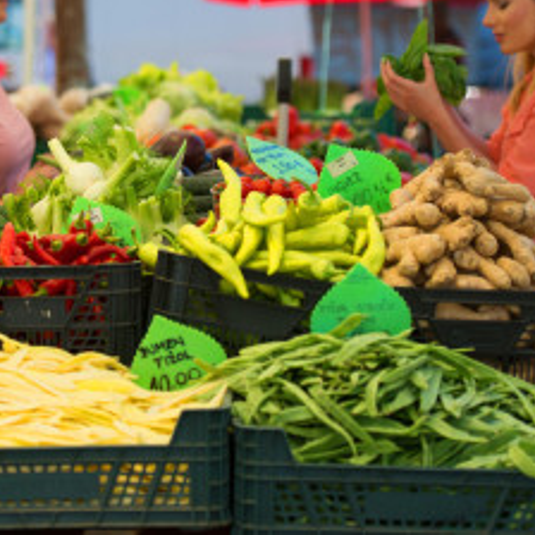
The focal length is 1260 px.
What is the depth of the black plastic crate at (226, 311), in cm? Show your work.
Edge pixels: (151, 292), (308, 324)
True span ≈ 33.3 cm
Span in the image = √((308 − 151)² + (324 − 292)²) = 160 px
Depth = focal length × true span / span in the image = 1260 × 33.3 / 160 = 262.2 cm
